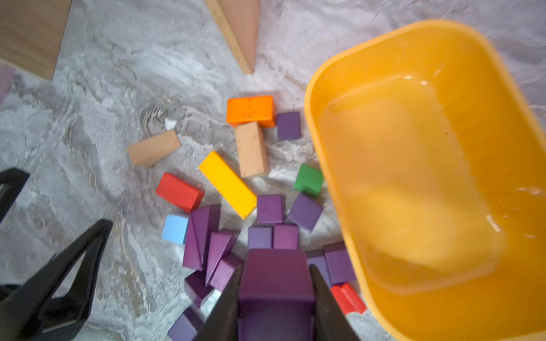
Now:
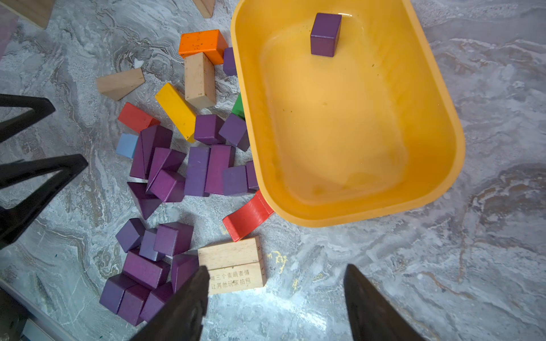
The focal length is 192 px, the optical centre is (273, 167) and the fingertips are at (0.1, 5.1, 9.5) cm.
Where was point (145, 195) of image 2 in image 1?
[205, 288]
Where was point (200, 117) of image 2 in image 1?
[263, 198]
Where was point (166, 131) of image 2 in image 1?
[216, 207]
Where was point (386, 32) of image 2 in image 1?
[468, 99]
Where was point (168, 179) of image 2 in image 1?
[228, 269]
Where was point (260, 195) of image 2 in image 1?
[345, 291]
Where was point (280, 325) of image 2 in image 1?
out of view
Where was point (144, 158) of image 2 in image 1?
[199, 245]
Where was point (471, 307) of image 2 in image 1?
out of view
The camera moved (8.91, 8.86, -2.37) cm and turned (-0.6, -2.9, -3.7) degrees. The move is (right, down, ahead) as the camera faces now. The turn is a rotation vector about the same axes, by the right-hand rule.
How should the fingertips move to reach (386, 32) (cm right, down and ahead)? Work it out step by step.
Match in image 1: (468, 99)
Lens distortion: small
With the camera's turn undone = (468, 99) rotated by (0.6, 2.9, 3.7) degrees = (494, 107)
Disparity in x = 494 − 386 = 108 px
Pixels from centre = 494 − 273 = 221 px
Depth = (focal length × move right − pixels from centre × move ahead) ÷ disparity = (192 × 8.91 − 221 × (-2.37)) ÷ 108 = (1710.72 − (-523.77)) ÷ 108 = 2234.49 ÷ 108 = 20.7 cm
Right of the camera ≈ 12.2 cm
Down from the camera ≈ -13.6 cm
From the fingertips = (right, down, depth) − fingertips = (12.2, -13.6, 20.7) − (0.1, 5.1, 9.5) = (12.1, -18.7, 11.2) cm
Is that point where the fingertips would close? no
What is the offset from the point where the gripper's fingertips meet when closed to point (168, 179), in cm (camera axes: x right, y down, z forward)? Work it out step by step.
Match in image 1: (228, 269)
Lens distortion: small
With the camera's turn undone = (228, 269) rotated by (0.6, 2.9, 3.7) degrees = (232, 263)
Disparity in y = 263 − 179 = 84 px
Pixels from centre = 263 − 167 = 96 px
Depth = (focal length × move down − pixels from centre × move ahead) ÷ disparity = (192 × 8.86 − 96 × (-2.37)) ÷ 84 = (1701.12 − (-227.52)) ÷ 84 = 1928.64 ÷ 84 = 23.0 cm
Right of the camera = (x − centre x) × depth ÷ focal length = (168 − 273) × 23.0 ÷ 192 = -12.6 cm
Down from the camera = (y − centre y) × depth ÷ focal length = (179 − 167) × 23.0 ÷ 192 = 1.4 cm
From the fingertips = (right, down, depth) − fingertips = (-12.6, 1.4, 23.0) − (0.1, 5.1, 9.5) = (-12.7, -3.7, 13.5) cm
Is that point where the fingertips would close? no
